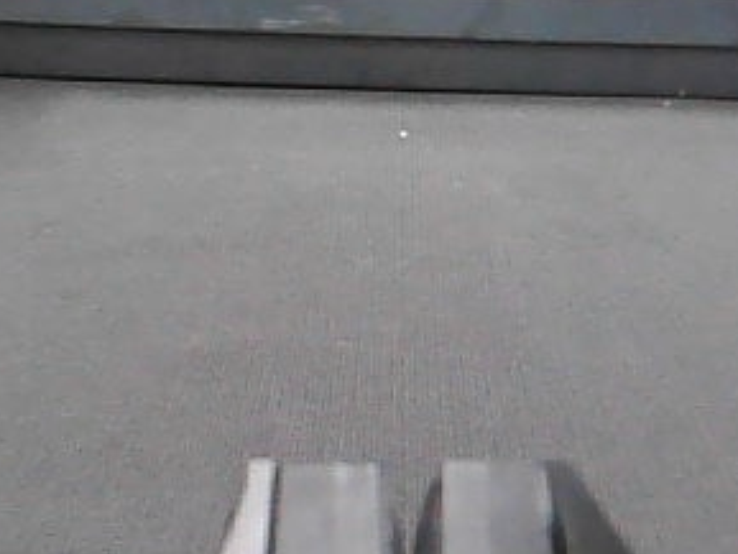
- distance camera to pixel (80, 442) (cm): 46.6
- more distant of pixel (448, 31) / pixel (16, 269): pixel (448, 31)
- more distant of pixel (642, 376) / pixel (157, 486): pixel (642, 376)
- pixel (711, 465) distance to camera (cm): 45.6
- spatial distance pixel (626, 65) to pixel (642, 376) (cm): 43.5
- pixel (626, 65) z-depth (cm): 90.2
- 3D dist pixel (711, 465) to pixel (157, 486) (cm): 19.6
- measured distance pixel (448, 31) to pixel (80, 442) (cm): 51.8
